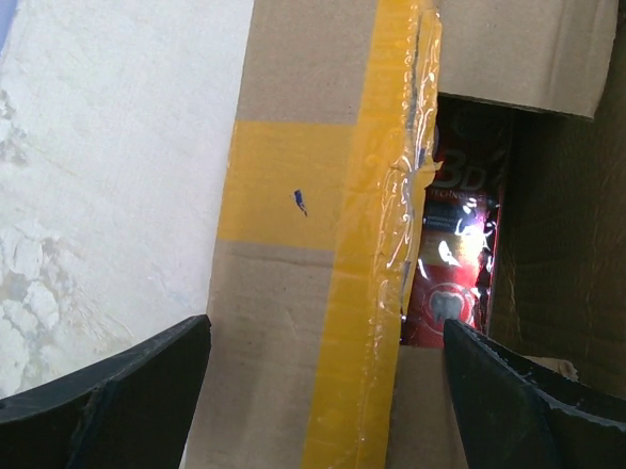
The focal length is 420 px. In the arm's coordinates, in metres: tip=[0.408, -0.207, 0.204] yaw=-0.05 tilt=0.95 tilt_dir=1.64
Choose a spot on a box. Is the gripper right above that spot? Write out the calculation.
Box: at (331, 171)
Going straight down, the gripper lands at: (327, 326)
Gap right in the image: about 0.001 m
Gap up in the image: about 0.059 m
Image right, in the arm's axes = (cos(yaw), sin(yaw)) = (cos(-0.05), sin(-0.05)) = (0.999, -0.050)
Image up, in the arm's axes = (-sin(yaw), cos(yaw)) = (0.050, 0.999)
Move = gap right * image right + gap up * image up = 0.001 * (0.999, -0.050) + 0.059 * (0.050, 0.999) = (0.004, 0.059) m
New position = tip + move = (0.408, -0.207) + (0.004, 0.059) = (0.412, -0.148) m
Distance to move = sqrt(0.004^2 + 0.059^2) = 0.059 m
Lined up (within 0.02 m)? 0.059 >= 0.02, so no
